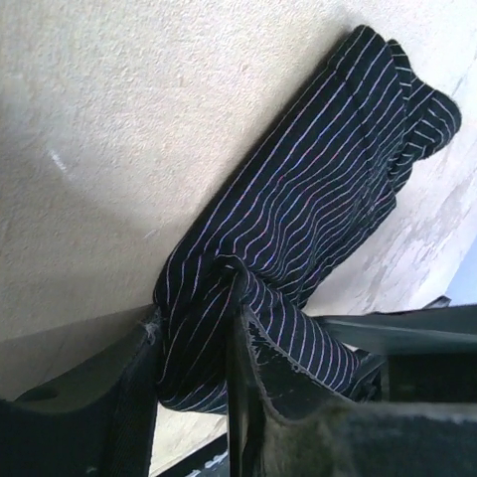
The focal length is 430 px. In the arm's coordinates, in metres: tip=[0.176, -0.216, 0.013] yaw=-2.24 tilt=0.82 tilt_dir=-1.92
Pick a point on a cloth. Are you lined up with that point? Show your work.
Cloth: at (302, 203)
Going straight down, the gripper lands at: (203, 314)
Gap right in the picture ≈ 0.056 m
Gap up in the picture ≈ 0.020 m
Picture right, in the arm's axes = (cos(yaw), sin(yaw)) = (cos(-2.24), sin(-2.24)) = (-0.620, -0.784)
Picture up, in the arm's axes = (-sin(yaw), cos(yaw)) = (0.784, -0.620)
Move = gap right * picture right + gap up * picture up = 0.056 * (-0.620, -0.784) + 0.020 * (0.784, -0.620) = (-0.019, -0.056) m
Target = tip + move = (0.176, -0.216) + (-0.019, -0.056) = (0.157, -0.272) m
Length of the move = sqrt((-0.019)^2 + (-0.056)^2) = 0.059 m
Lined up (within 0.02 m)? 0.059 >= 0.02, so no
